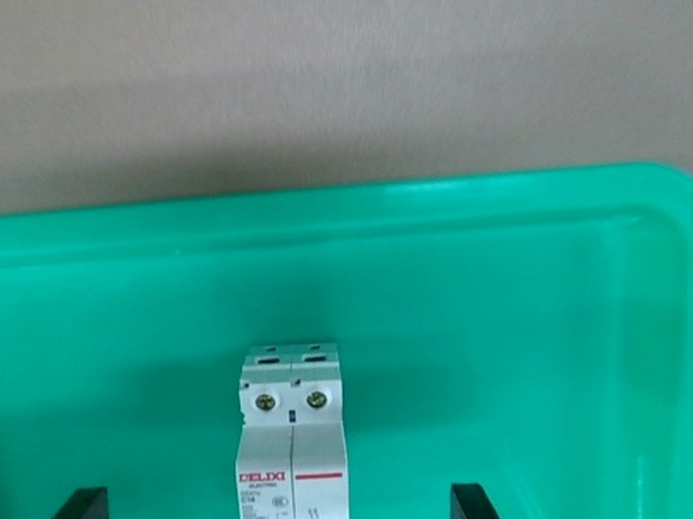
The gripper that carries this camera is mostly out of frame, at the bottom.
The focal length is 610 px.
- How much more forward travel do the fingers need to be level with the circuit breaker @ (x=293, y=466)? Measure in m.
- For the fingertips to be even with the circuit breaker @ (x=293, y=466), the arm must advance 0.026 m.
